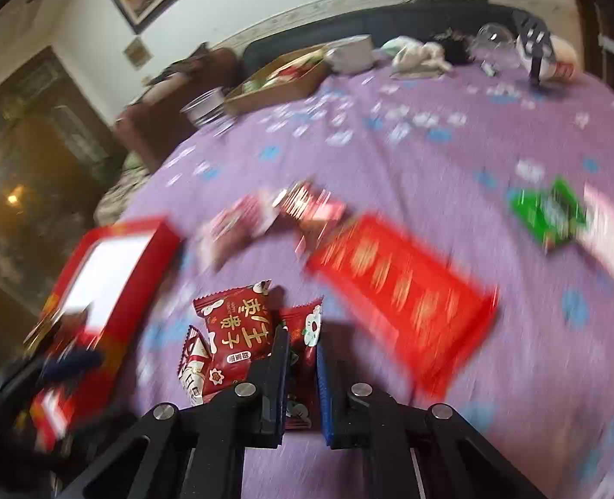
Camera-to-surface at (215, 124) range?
42 centimetres.
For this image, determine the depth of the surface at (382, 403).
7 centimetres.
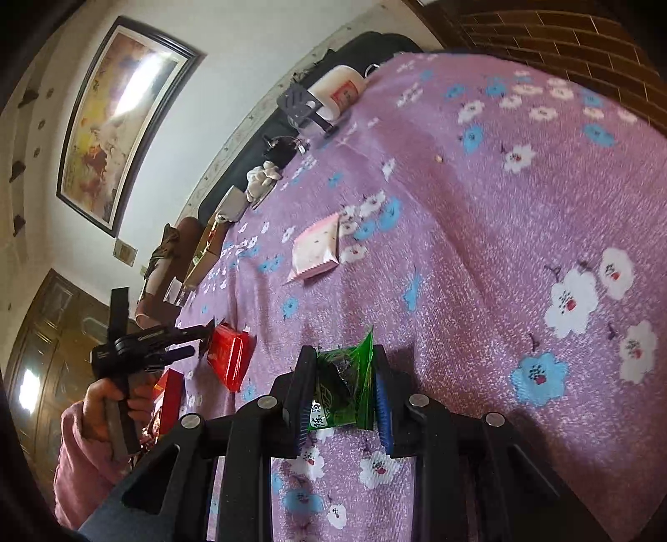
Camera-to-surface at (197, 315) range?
47 centimetres.
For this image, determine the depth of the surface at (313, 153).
42 centimetres.
